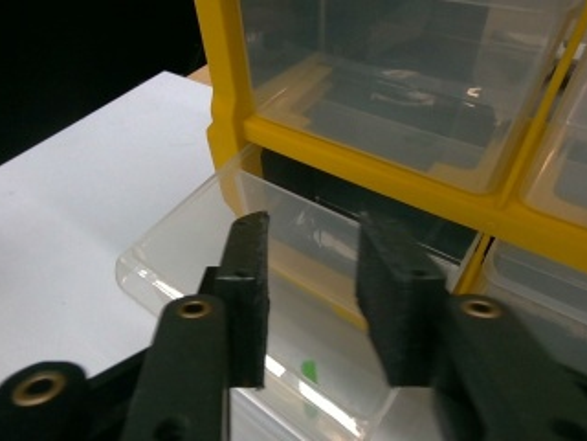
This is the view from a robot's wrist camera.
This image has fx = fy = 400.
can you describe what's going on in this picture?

a dark two-fingered gripper is reaching toward a yellow-framed storage unit with clear plastic drawers. one of the lower drawers is pulled open over a white surface, and there's a small green mark near its front. the top left background is very dark.

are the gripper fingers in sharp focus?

no, they're a bit blurry

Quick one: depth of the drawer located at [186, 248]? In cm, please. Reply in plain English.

17.8 cm or so.

